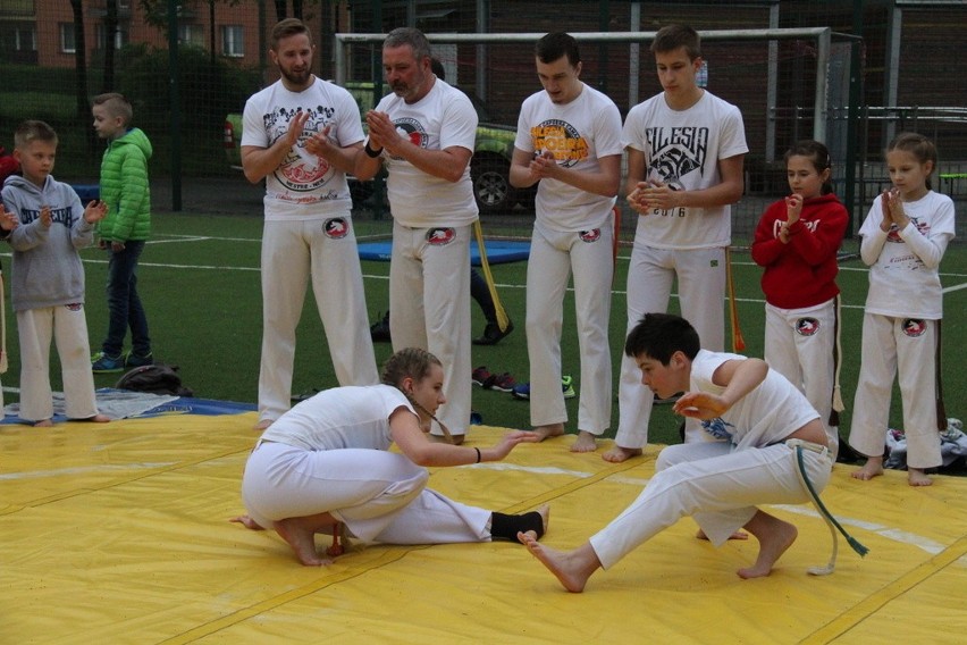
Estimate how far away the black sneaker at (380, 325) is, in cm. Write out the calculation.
Edge pixels: (387, 310), (388, 342)
True span parallel to the image plane ~ 22.9 cm
Span in the image = sqrt((388 - 387)**2 + (342 - 310)**2) = 32 px
Focal length ~ 1340 px
Distance = focal length * true span / span in the image = 1340 * 22.9 / 32 = 958.9 cm
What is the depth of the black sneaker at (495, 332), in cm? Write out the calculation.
Edge pixels: (472, 343), (514, 326)
True span parallel to the image plane ~ 31.9 cm
Span in the image = sqrt((514 - 472)**2 + (343 - 326)**2) = 45 px
Distance = focal length * true span / span in the image = 1340 * 31.9 / 45 = 949.9 cm
